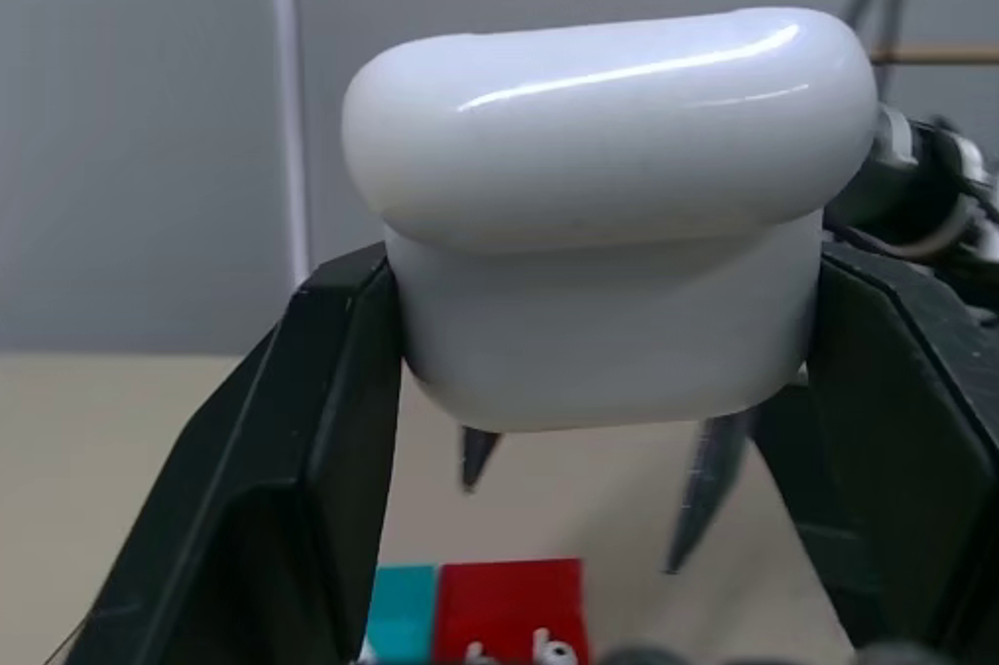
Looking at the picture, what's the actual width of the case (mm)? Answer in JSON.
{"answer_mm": 47}

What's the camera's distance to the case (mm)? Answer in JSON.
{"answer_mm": 74}

